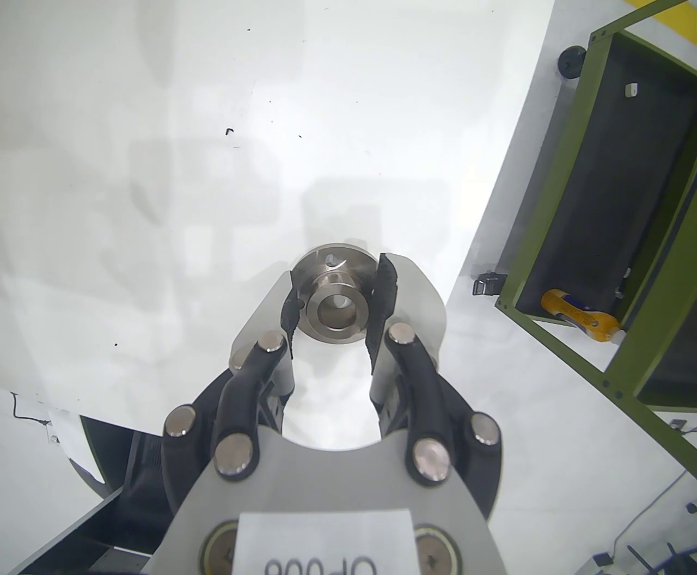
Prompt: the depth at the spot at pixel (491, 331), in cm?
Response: about 83.6 centimeters

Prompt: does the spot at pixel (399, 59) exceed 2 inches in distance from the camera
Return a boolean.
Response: true

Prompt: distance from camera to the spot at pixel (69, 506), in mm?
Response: about 1139 millimeters

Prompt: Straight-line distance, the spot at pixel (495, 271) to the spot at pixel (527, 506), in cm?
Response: about 126.1 centimeters

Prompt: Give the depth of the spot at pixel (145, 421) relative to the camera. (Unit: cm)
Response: about 18.5 centimeters

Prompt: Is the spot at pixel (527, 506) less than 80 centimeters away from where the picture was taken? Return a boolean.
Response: false

